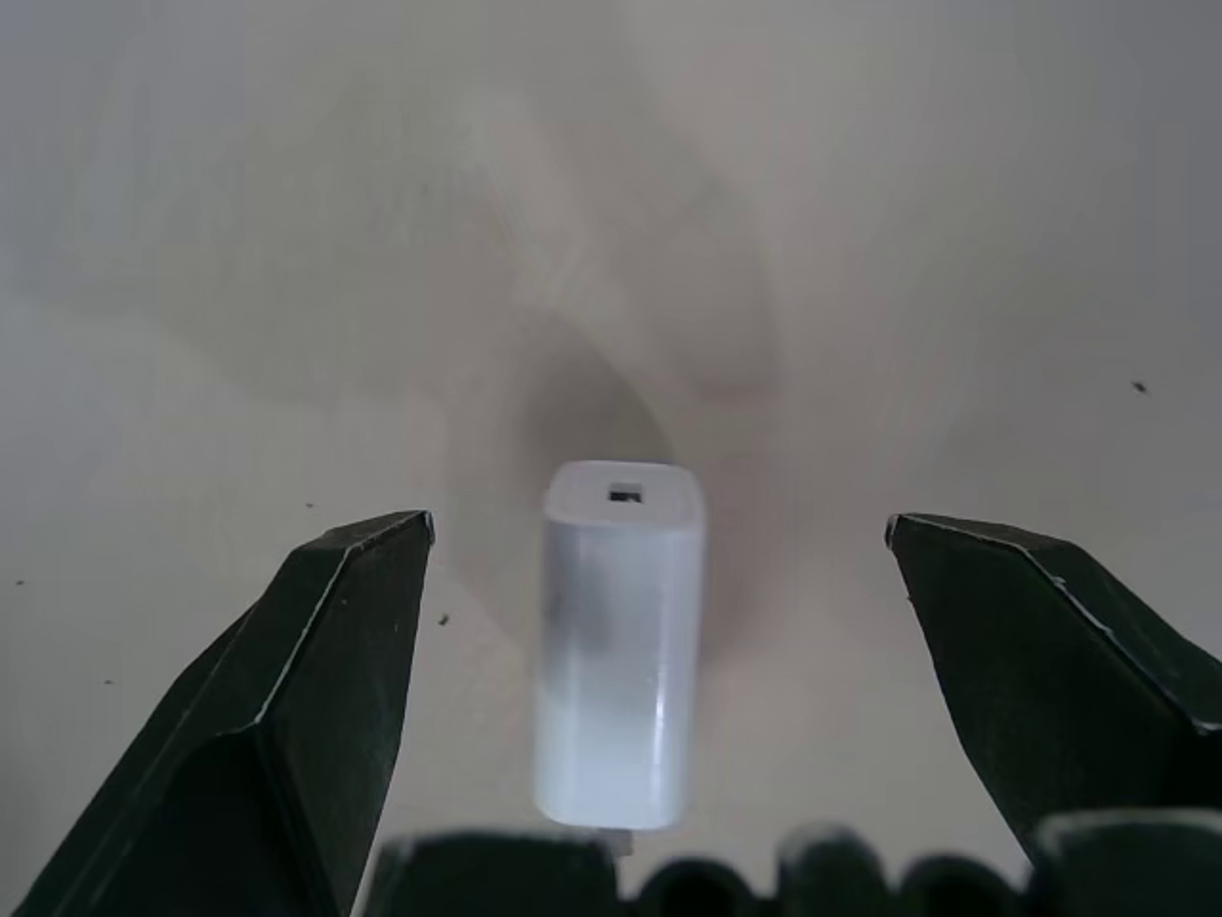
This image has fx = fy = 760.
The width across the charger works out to 2.2 centimeters.
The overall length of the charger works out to 5.7 centimeters.
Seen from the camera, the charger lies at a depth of 10.3 centimeters.
